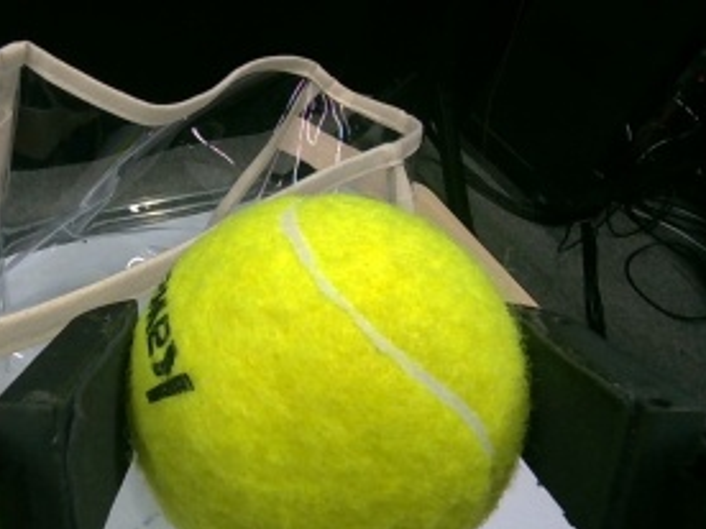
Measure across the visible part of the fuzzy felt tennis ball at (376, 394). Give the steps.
Physical size ≈ 5.9 cm
Endpoints: (131, 394), (528, 394)
Size in the image = 528 − 131 = 397 px
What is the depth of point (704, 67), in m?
1.423
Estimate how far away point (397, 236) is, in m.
0.081
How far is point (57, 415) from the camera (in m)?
0.066
